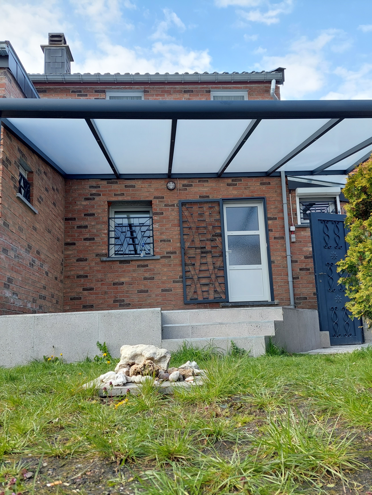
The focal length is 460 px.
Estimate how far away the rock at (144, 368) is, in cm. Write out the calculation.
Endpoints: (129, 368), (160, 369)
True size ≈ 15.1 cm
Size in the image = √((160 − 129)² + (369 − 368)²) = 31 px
Distance = focal length × true size / size in the image = 460 × 15.1 / 31 = 224.1 cm
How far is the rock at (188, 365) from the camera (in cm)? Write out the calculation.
Endpoints: (178, 368), (199, 368)
True size ≈ 11.5 cm
Size in the image = 199 − 178 = 21 px
Distance = focal length × true size / size in the image = 460 × 11.5 / 21 = 251.9 cm
